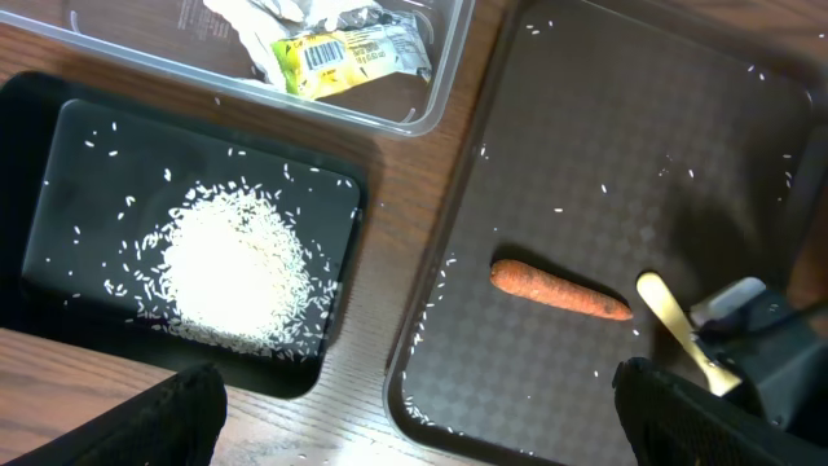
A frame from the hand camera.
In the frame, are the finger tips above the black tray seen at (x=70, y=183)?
no
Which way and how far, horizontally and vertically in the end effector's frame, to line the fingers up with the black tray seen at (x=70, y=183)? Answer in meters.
left: 0.280 meters, down: 0.040 meters
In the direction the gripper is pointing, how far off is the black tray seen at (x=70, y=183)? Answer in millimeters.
248 millimeters
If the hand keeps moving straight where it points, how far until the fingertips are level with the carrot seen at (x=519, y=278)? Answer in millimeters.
214 millimeters
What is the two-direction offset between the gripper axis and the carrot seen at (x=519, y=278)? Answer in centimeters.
right: 8.2 centimeters, down: 10.7 centimeters
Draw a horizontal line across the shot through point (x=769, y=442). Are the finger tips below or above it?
above
